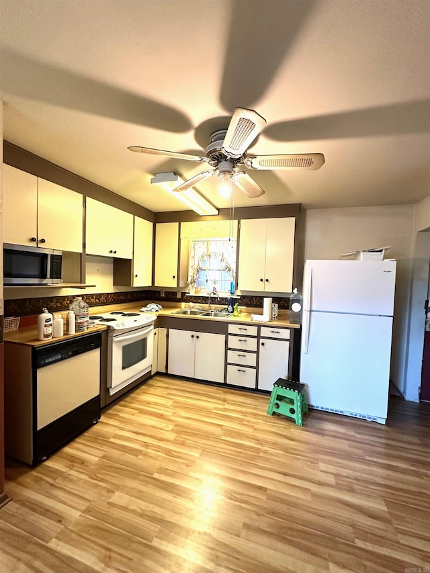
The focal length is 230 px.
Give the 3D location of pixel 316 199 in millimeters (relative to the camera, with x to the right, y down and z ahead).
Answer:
(1237, -1060, 2867)

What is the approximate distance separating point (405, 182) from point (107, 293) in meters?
3.61

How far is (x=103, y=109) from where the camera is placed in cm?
138

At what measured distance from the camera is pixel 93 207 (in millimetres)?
2537

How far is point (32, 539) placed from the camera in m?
1.24

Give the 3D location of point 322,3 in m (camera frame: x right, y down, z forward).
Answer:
(0.37, -0.98, 0.81)

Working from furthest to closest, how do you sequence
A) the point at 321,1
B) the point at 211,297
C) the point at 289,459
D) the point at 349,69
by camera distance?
the point at 211,297 → the point at 289,459 → the point at 349,69 → the point at 321,1

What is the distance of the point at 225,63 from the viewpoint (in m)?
1.05

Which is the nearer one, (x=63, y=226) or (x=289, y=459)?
(x=289, y=459)

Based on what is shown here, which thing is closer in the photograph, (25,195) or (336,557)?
(336,557)

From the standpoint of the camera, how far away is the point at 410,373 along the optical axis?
289 cm

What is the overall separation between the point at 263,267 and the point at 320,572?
2.64 meters

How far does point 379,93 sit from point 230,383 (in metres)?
2.91

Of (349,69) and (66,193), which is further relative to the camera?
(66,193)

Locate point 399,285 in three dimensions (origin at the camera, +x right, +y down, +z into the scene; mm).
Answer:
(2390, -17, 3039)

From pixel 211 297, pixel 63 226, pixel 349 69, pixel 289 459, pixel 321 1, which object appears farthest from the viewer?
pixel 211 297

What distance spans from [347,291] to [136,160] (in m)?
2.38

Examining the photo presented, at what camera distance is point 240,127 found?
45.6 inches

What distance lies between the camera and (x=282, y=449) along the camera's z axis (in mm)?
1954

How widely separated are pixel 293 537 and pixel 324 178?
8.73ft

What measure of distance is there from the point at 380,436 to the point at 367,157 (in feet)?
8.00

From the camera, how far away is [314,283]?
2559 millimetres

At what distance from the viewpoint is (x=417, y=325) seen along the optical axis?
2.84m
